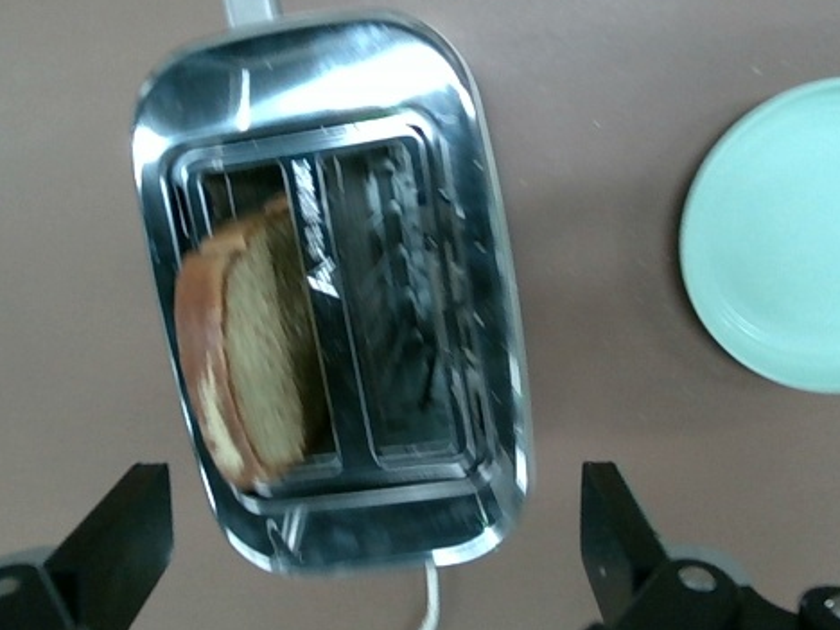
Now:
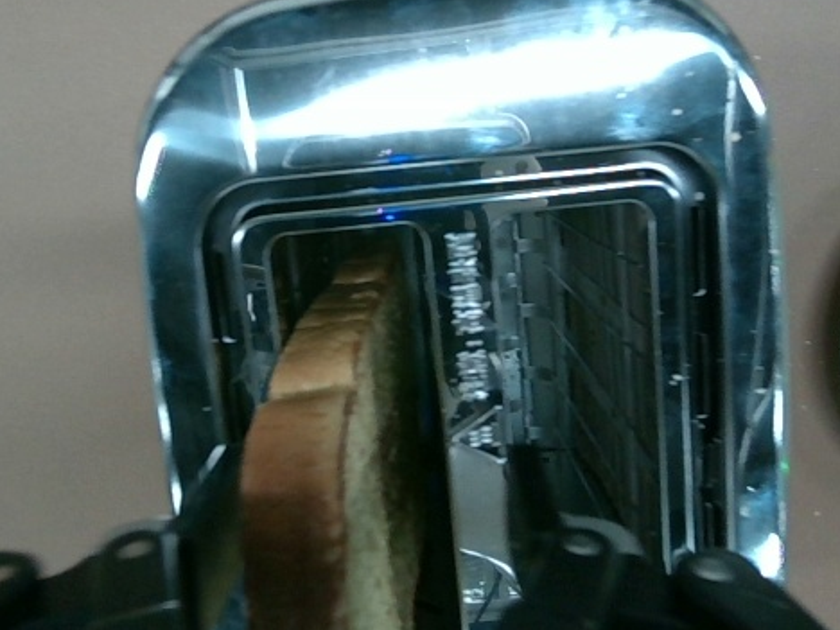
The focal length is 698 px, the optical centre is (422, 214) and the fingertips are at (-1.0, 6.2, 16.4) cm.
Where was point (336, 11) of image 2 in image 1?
[224, 49]
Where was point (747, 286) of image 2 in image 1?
[463, 185]
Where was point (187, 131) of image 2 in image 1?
[154, 118]
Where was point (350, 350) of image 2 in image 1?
[245, 231]
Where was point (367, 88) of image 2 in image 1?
[241, 89]
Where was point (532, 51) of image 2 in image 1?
[327, 62]
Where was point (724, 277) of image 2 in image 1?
[449, 181]
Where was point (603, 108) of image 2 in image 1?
[370, 91]
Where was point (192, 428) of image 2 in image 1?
[169, 282]
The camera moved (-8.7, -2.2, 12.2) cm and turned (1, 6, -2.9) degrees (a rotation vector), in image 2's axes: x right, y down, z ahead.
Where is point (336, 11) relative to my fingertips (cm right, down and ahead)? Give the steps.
Same point in image 1: (224, 49)
Lens distortion: small
With the camera's turn undone = (224, 49) rotated by (-1, -6, 2.9) degrees = (152, 44)
Parallax in x = 152 - 336 = -184 px
Pixels from centre = 152 - 422 = -270 px
Depth = (focal length * move right - pixels from centre * move ahead) / parallax = (698 * (-8.7) - (-270) * 12.2) / (-184) = (-6072.6 - (-3294)) / (-184) = -2778.6 / (-184) = 15.1 cm
Right of the camera = (x - centre x) * depth / focal length = (336 - 422) * 15.1 / 698 = -1.9 cm
Down from the camera = (y - centre y) * depth / focal length = (11 - 214) * 15.1 / 698 = -4.4 cm
Offset = (right, down, depth) - fingertips = (-1.9, -4.4, 15.1) - (-1.0, 6.2, 16.4) = (-0.9, -10.6, -1.3) cm
If I closed now, would that point be between the fingertips? no
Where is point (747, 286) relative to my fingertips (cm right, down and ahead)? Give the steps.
Same point in image 1: (463, 185)
Lens distortion: small
With the camera's turn undone = (463, 185) rotated by (-1, -6, 2.9) degrees = (391, 197)
Parallax in x = 391 - 747 = -356 px
Pixels from centre = 391 - 422 = -31 px
Depth = (focal length * move right - pixels from centre * move ahead) / parallax = (698 * (-8.7) - (-31) * 12.2) / (-356) = (-6072.6 - (-378.2)) / (-356) = -5694.4 / (-356) = 16.0 cm
Right of the camera = (x - centre x) * depth / focal length = (747 - 422) * 16.0 / 698 = 7.4 cm
Down from the camera = (y - centre y) * depth / focal length = (286 - 214) * 16.0 / 698 = 1.7 cm
Offset = (right, down, depth) - fingertips = (7.4, 1.7, 16.0) - (-1.0, 6.2, 16.4) = (8.4, -4.5, -0.4) cm
If I closed now, would that point be between the fingertips? no
